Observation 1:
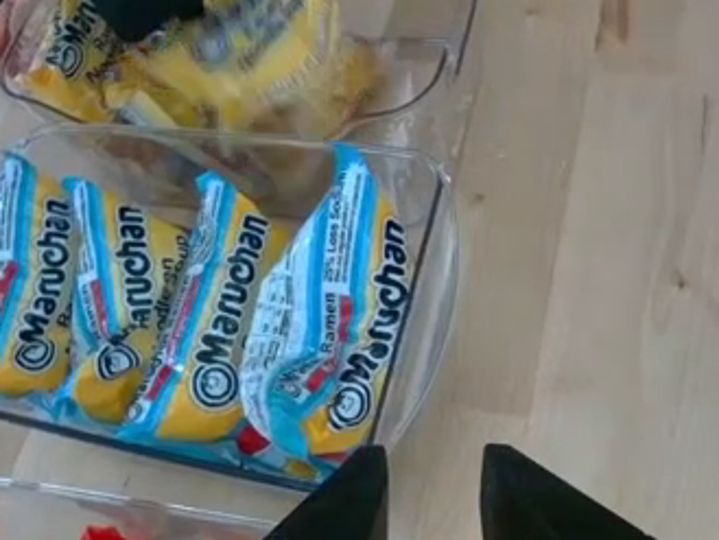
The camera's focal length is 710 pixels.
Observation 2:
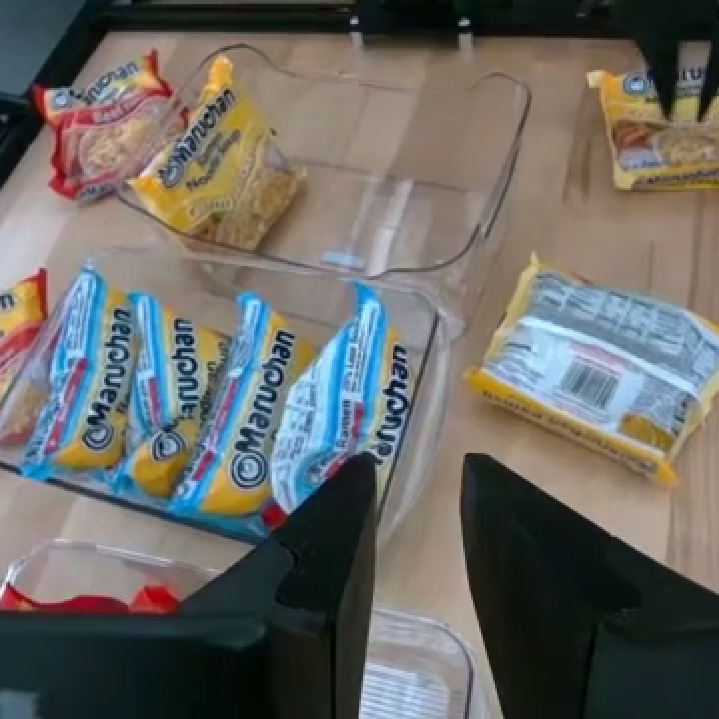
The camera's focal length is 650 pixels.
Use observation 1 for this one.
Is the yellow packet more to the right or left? left
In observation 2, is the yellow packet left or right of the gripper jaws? right
